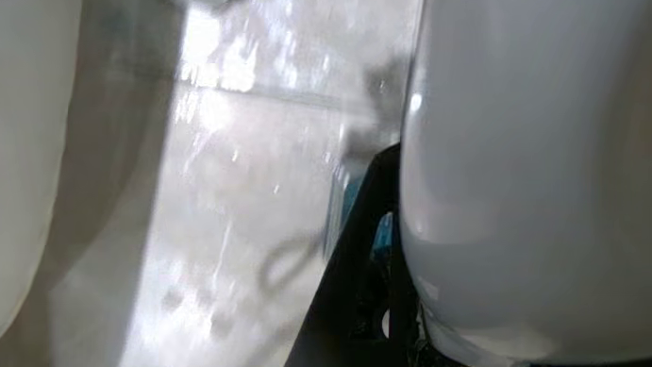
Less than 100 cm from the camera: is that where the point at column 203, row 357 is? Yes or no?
Yes
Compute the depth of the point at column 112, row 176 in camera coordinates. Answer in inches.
24.0 in
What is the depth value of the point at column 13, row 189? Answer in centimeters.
53.2 cm
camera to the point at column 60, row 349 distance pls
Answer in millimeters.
620 mm
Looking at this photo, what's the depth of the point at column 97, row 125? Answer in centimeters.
60.7 cm
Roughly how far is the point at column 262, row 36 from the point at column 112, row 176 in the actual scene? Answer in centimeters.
19.7 cm
